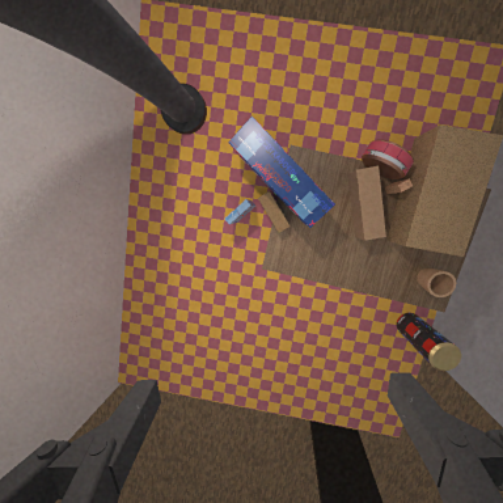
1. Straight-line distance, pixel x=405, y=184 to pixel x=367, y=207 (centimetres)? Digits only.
8
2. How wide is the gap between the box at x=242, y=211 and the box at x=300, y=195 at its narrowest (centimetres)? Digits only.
5
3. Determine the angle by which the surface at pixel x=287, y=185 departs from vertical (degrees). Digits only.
90
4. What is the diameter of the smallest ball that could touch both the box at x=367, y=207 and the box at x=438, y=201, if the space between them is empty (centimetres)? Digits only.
3
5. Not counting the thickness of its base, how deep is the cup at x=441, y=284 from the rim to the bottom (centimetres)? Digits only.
5
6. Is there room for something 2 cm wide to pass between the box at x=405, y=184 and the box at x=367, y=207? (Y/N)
Y
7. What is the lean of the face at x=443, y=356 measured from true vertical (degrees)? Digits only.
90
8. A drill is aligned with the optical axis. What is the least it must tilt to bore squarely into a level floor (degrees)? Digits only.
12
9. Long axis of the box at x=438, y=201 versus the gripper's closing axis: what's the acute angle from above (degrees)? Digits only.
77
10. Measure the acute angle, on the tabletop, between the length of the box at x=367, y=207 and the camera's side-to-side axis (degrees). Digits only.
79
